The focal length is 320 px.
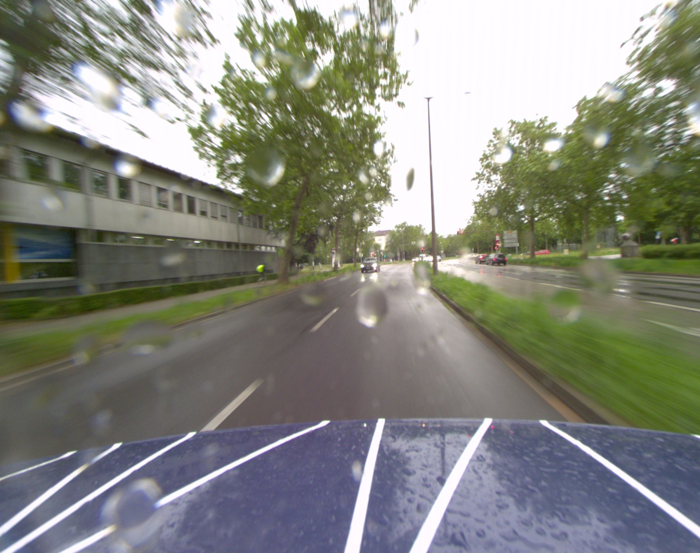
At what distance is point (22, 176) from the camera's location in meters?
5.21

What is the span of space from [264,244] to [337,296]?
26467mm

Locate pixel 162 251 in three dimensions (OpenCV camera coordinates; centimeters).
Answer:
(-1322, -187, 2427)

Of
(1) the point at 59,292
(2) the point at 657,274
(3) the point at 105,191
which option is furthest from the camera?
(3) the point at 105,191

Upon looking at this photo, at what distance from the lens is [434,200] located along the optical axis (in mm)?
18370

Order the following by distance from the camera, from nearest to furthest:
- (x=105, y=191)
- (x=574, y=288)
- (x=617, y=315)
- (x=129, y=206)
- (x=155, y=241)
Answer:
(x=617, y=315) < (x=574, y=288) < (x=129, y=206) < (x=105, y=191) < (x=155, y=241)

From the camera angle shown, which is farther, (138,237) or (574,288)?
(138,237)

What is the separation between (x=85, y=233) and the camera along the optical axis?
18997 millimetres

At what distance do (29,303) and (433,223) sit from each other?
697 inches

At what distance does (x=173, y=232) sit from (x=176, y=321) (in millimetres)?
17528

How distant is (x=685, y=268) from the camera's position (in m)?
15.5

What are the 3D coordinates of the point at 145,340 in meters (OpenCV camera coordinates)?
(-4.42, 1.38, 7.56)

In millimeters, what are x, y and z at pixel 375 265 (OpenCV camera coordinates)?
(3098, -1285, 34853)

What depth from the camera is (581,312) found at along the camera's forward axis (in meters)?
7.54

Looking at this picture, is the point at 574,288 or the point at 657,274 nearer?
the point at 574,288

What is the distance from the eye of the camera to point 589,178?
58.3 ft

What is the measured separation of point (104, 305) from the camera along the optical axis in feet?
46.2

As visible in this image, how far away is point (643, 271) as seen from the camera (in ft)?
53.7

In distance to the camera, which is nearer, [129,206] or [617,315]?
[617,315]

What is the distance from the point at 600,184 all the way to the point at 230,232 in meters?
31.9

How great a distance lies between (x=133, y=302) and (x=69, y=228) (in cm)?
623

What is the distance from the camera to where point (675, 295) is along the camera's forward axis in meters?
9.13

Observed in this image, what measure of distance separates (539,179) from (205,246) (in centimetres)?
2946
